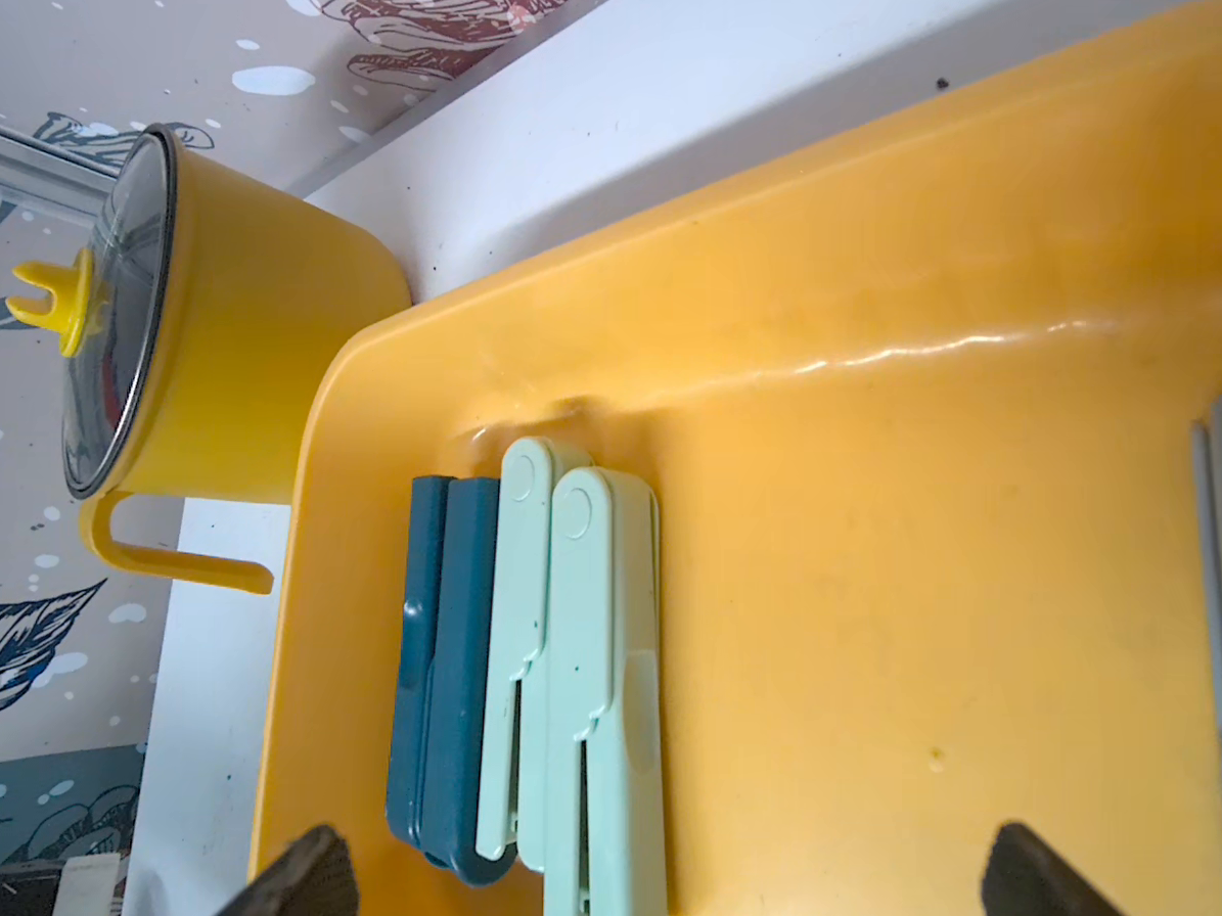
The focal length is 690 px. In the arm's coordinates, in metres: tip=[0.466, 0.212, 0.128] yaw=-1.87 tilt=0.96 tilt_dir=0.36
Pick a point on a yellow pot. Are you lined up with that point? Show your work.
Yellow pot: at (219, 290)
Where the gripper would land if lowered straight down: (951, 769)
Offset right in the image: about -0.259 m
Offset up in the image: about 0.166 m
Image right, in the arm's axes = (cos(yaw), sin(yaw)) = (cos(-1.87), sin(-1.87)) = (-0.295, -0.956)
Image up, in the arm's axes = (-sin(yaw), cos(yaw)) = (0.956, -0.295)
Move = offset right * image right + offset up * image up = -0.259 * (-0.295, -0.956) + 0.166 * (0.956, -0.295) = (0.235, 0.199) m
Target = tip + move = (0.466, 0.212) + (0.235, 0.199) = (0.701, 0.411) m
Distance to move = sqrt(0.235^2 + 0.199^2) = 0.308 m
Lined up (within 0.02 m)? 0.308 >= 0.02, so no
